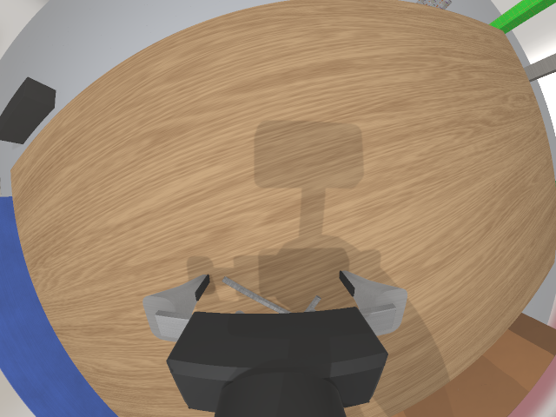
> Say the depth of the hex key at <263, 300>. Report lengths in inches. Answer in a sentence.
It's 6.4 inches away.
> How far is pixel <152, 60> from where the picture was taken (inches)? Tell me briefly.
Approximately 6.0 inches.
> Determine the distance from pixel <406, 103> to the hex key at <263, 300>. Report lengths in inches. Tell me briefly.
~8.6 inches
> Camera distance of pixel <228, 111> (inches)? Answer in a sentence.
It's roughly 6.3 inches from the lens.
> So is pixel <429, 84> further from the camera than 4 inches, would you say? Write 1 for yes and 0 for no.
1
> What's the range from the camera to pixel <362, 244> (inches)? Tell me briefly.
Estimated at 6.6 inches.
> At what distance from the camera does pixel <508, 247> appear (inches)? Answer in a sentence.
That's 7.0 inches.
